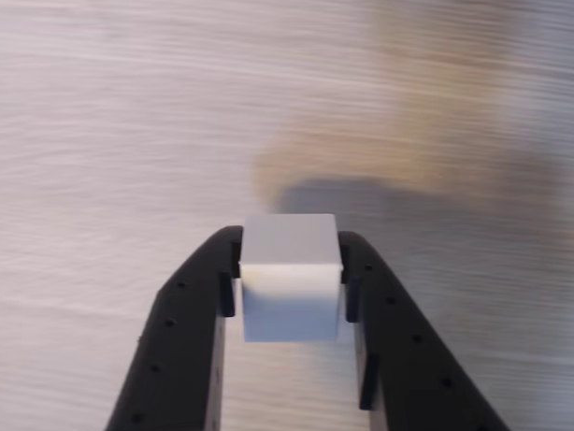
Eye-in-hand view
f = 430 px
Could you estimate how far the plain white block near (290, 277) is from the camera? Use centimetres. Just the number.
11.0
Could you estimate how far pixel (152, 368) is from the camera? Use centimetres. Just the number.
7.4
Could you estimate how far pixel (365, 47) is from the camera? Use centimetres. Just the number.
14.6
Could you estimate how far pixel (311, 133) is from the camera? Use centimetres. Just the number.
15.7
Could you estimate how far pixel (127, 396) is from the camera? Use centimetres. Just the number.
6.6
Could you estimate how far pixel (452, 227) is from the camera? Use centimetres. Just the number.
15.3
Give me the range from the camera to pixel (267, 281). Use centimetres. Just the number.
11.1
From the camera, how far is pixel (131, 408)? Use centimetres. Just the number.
6.4
